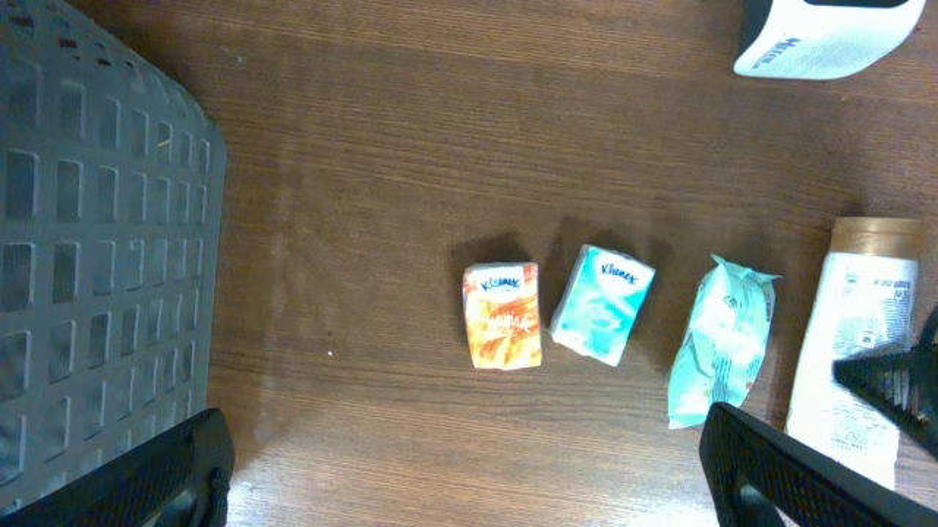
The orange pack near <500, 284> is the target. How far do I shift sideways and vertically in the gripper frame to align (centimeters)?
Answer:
Right 2.1cm and down 9.2cm.
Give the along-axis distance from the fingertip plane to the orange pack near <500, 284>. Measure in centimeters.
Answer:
Approximately 23.2cm.
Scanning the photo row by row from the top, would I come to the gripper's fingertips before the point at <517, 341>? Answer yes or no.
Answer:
No.
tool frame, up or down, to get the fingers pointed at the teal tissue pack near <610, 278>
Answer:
Down.
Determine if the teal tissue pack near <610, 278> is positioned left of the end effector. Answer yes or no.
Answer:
No.
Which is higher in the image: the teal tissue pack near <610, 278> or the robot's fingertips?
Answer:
The teal tissue pack near <610, 278>.
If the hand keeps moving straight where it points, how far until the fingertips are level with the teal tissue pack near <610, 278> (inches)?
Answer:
Approximately 9.0in.
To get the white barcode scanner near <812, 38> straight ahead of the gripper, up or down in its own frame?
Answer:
Up.
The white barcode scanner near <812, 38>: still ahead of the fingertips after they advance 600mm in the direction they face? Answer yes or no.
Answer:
No.
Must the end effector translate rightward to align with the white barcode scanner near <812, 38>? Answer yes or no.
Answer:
Yes.
